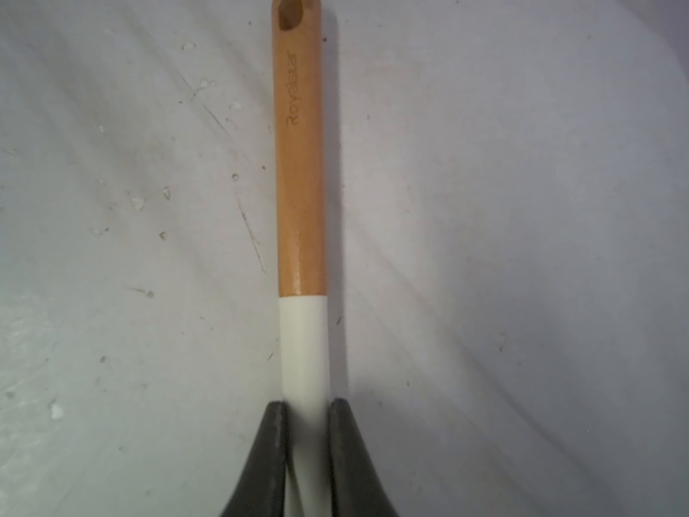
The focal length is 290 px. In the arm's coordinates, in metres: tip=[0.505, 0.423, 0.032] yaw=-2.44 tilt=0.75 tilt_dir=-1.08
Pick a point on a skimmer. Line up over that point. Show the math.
Skimmer: pixel (299, 179)
Where the gripper would land: (302, 411)
Gap right in the picture ≈ -0.005 m
Gap up in the picture ≈ 0.073 m
Picture right, in the arm's axes = (cos(yaw), sin(yaw)) = (cos(-2.44), sin(-2.44)) = (-0.764, -0.645)
Picture up, in the arm's axes = (-sin(yaw), cos(yaw)) = (0.645, -0.764)
Move = gap right · picture right + gap up · picture up = -0.005 · (-0.764, -0.645) + 0.073 · (0.645, -0.764) = (0.051, -0.053) m
Target = tip + move = (0.505, 0.423) + (0.051, -0.053) = (0.556, 0.370) m
Distance to move = √(0.051² + (-0.053)²) = 0.074 m
Lined up before the move (within 0.02 m)? 0.074 ≥ 0.02, so no
